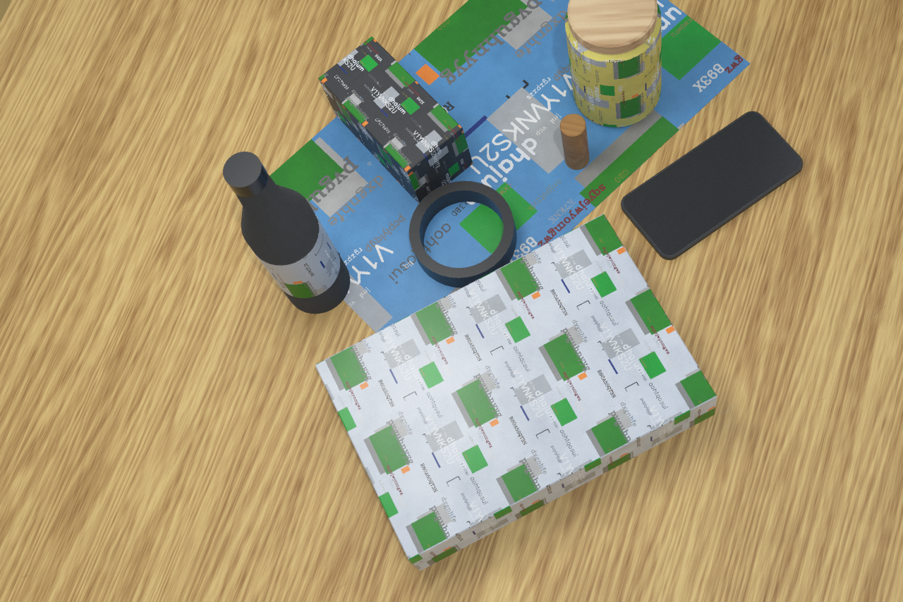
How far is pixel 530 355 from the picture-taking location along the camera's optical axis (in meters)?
1.054

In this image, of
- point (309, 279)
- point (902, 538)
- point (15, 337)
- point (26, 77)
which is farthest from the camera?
point (26, 77)

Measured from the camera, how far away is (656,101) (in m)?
1.168

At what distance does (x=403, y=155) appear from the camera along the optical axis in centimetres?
112.0

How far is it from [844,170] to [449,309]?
37.5cm

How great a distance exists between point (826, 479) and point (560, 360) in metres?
0.236

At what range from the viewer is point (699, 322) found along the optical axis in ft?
3.606

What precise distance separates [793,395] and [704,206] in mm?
186

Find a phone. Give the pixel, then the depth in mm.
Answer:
[711, 185], 1134 mm

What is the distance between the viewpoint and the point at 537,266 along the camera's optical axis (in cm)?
108.2

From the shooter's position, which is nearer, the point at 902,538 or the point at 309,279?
the point at 902,538

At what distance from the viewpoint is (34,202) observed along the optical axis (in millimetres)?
1245

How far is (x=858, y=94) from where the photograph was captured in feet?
3.785

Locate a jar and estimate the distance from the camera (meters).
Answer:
(614, 58), 1.066 meters

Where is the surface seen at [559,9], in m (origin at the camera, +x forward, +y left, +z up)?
(1.233, -0.105, 0.282)

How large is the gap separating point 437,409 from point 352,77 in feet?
1.056

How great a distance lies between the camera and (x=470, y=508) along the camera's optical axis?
101.6cm

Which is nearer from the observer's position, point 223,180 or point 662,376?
point 662,376

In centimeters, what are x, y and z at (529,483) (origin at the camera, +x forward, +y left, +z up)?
(101.5, -6.2, -14.6)
